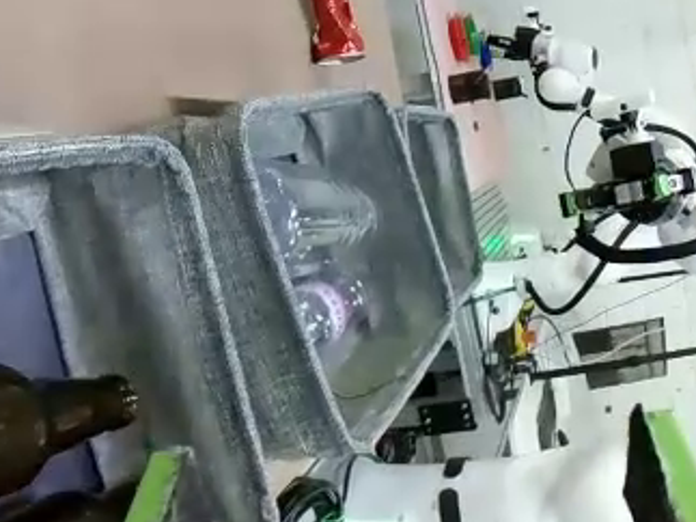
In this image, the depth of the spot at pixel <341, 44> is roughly 0.767 metres.
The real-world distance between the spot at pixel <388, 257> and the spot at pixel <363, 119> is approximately 0.125 metres.
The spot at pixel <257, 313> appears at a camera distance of 0.432 metres.
